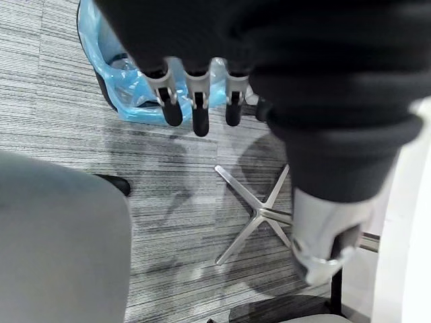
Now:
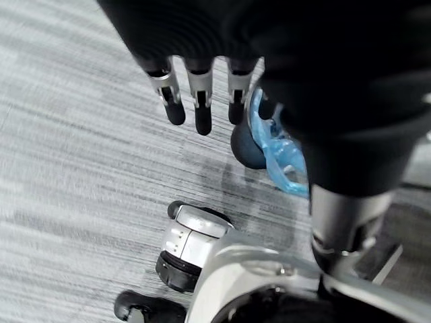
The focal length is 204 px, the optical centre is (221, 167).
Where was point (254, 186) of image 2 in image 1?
[147, 139]
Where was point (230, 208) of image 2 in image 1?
[124, 169]
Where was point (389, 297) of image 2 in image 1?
moved
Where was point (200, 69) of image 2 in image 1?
on the gripper
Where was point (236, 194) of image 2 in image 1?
[125, 153]
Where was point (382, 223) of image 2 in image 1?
[270, 152]
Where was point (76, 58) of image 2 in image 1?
out of view
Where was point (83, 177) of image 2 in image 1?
out of view
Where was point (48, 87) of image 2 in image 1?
out of view
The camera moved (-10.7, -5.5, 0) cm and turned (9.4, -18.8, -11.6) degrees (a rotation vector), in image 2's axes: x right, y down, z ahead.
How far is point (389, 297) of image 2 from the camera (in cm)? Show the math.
Same point in image 1: it moved, so can't triangulate
Depth ≈ 8.2 cm
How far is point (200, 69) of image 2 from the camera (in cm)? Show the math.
Same point in image 1: it moves with the camera, so can't triangulate
Depth ≈ 11.5 cm
